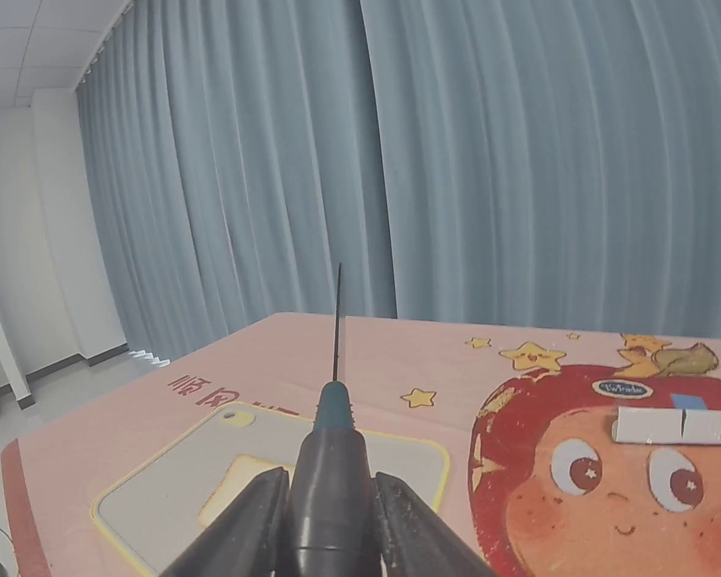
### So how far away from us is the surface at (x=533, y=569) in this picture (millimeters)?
The surface at (x=533, y=569) lies at roughly 125 millimeters from the camera.

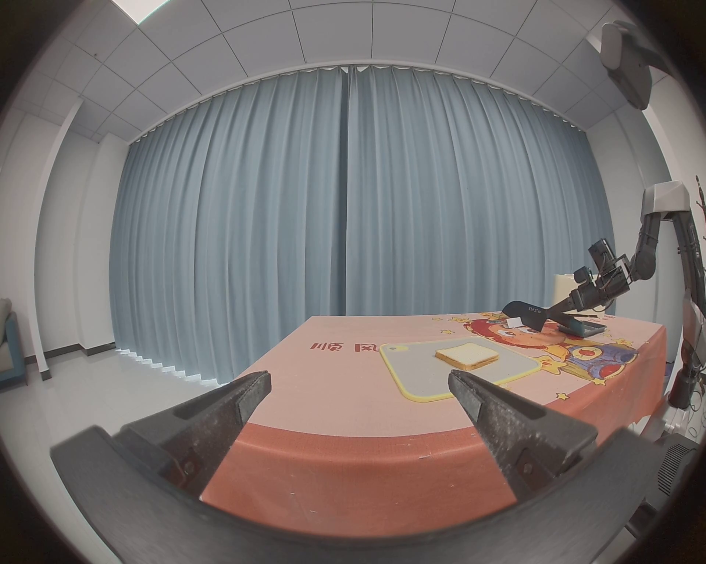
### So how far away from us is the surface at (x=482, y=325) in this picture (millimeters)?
The surface at (x=482, y=325) lies at roughly 497 millimeters from the camera.

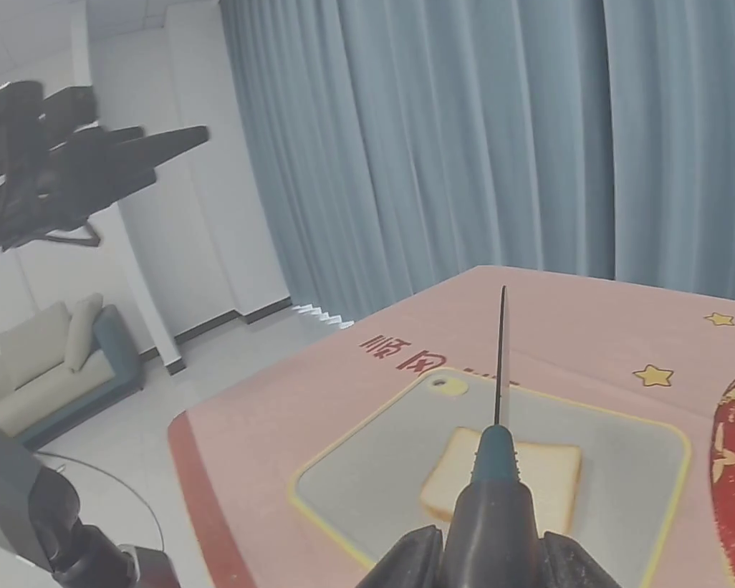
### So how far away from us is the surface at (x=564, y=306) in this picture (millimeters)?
The surface at (x=564, y=306) lies at roughly 435 millimeters from the camera.

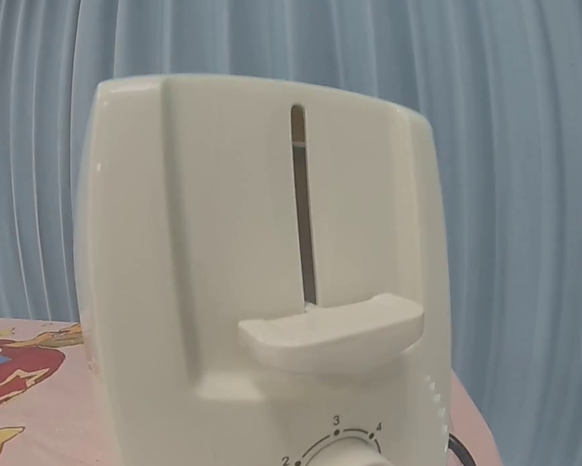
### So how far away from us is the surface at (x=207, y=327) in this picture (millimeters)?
The surface at (x=207, y=327) lies at roughly 81 millimeters from the camera.

